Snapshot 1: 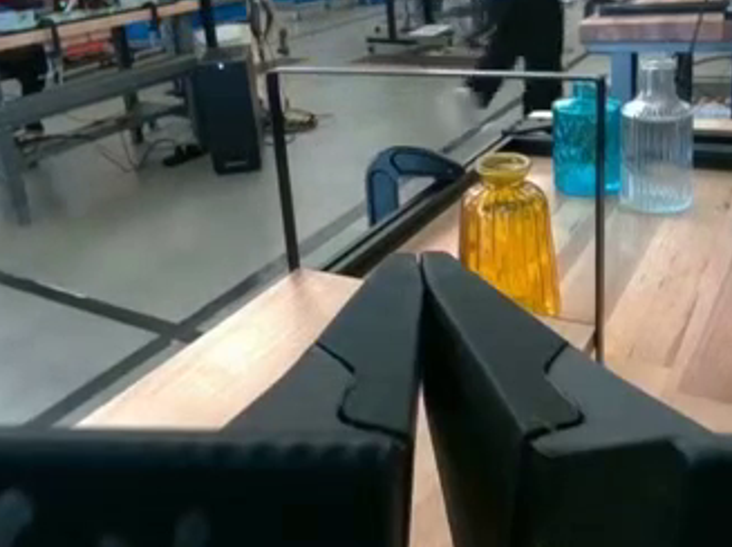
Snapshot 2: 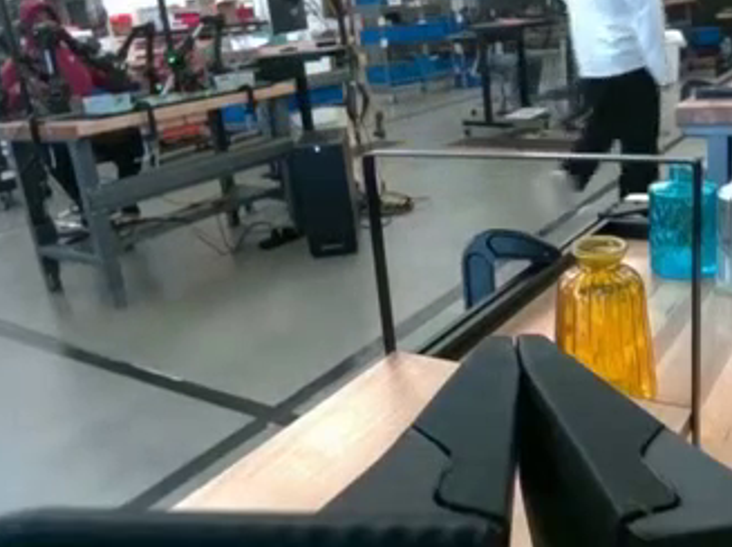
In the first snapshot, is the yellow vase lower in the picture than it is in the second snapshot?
no
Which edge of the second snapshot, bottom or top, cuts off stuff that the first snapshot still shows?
bottom
